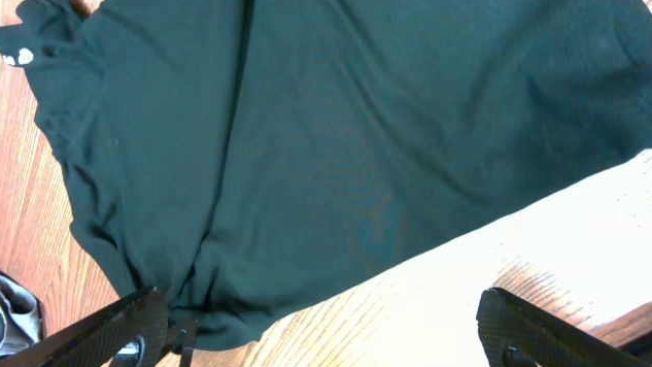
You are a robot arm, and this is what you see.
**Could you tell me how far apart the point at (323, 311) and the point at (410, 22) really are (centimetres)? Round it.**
That's roughly 28 centimetres.

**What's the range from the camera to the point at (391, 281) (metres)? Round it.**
0.31 metres, roughly.

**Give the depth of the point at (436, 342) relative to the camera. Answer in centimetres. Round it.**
The point at (436, 342) sits about 31 centimetres away.

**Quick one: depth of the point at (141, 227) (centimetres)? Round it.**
It's about 40 centimetres away.

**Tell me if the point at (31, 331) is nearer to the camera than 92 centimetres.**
yes

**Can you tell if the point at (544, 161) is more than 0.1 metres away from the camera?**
yes

